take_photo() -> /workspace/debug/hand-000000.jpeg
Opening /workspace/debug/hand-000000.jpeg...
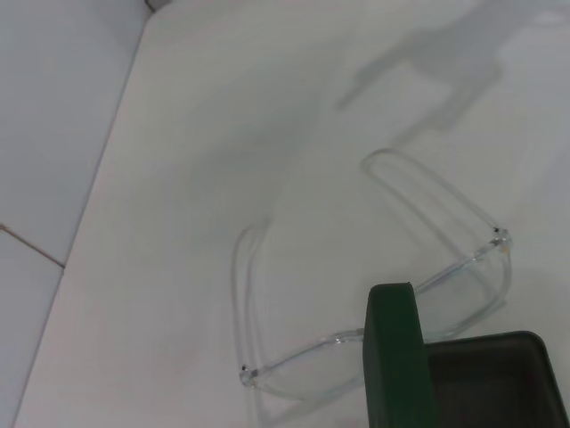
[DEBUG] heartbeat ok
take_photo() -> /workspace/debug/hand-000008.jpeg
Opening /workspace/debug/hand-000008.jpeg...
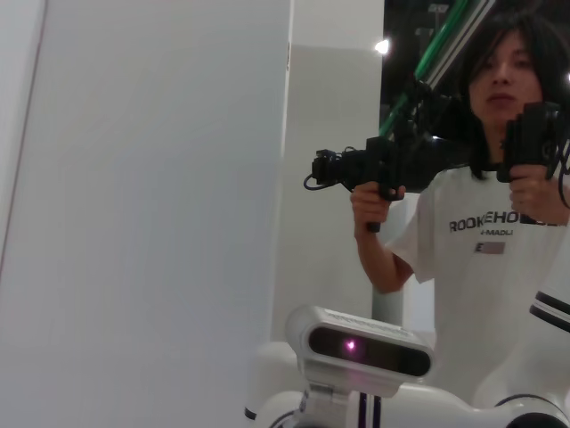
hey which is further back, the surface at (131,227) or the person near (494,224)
person near (494,224)

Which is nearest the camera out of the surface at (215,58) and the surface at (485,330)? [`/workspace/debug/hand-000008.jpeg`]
surface at (215,58)

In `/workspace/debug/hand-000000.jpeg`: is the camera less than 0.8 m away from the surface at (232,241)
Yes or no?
Yes.

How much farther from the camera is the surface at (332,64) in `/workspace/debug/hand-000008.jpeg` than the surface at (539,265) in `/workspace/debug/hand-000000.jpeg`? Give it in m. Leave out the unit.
1.547

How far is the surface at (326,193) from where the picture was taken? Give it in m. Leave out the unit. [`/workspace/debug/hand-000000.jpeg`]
0.370

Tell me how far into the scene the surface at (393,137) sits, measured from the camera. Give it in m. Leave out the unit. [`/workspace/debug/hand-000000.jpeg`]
0.369

